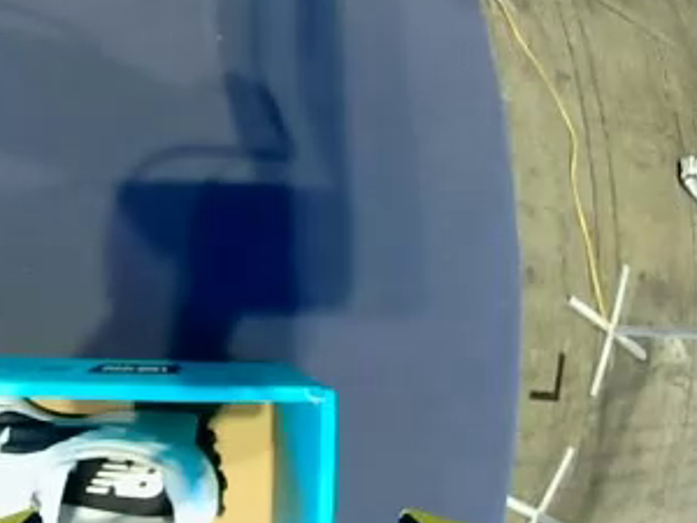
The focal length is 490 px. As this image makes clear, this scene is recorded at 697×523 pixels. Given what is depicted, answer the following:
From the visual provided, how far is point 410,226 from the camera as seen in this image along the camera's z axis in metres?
0.434

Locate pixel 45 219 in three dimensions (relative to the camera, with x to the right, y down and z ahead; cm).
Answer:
(-23.8, -4.0, 33.9)

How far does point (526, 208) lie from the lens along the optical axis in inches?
56.65

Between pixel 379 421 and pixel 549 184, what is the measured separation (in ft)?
4.296

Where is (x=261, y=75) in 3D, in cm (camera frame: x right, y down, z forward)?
(-6.9, -16.6, 41.0)

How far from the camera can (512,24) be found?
5.074 feet

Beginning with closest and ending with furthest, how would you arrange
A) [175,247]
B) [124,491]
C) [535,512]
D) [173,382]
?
[173,382] → [124,491] → [175,247] → [535,512]

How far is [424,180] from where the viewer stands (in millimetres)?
445

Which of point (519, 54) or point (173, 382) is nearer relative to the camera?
point (173, 382)

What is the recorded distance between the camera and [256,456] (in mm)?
365

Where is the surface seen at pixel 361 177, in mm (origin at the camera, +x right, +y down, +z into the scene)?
(13, -72, 425)

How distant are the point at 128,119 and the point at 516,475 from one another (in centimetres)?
142.6

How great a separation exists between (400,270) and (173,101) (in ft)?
0.791

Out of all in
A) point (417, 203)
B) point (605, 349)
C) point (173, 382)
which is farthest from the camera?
point (605, 349)

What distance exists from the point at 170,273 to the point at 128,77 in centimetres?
17.8

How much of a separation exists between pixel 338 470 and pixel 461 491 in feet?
0.428

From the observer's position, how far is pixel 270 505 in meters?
0.363

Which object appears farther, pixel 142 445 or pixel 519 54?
pixel 519 54

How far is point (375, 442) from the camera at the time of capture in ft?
1.319

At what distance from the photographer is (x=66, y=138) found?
35.2 cm

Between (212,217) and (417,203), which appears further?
(417,203)

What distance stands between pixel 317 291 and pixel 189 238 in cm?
11.2

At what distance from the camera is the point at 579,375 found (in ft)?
4.788
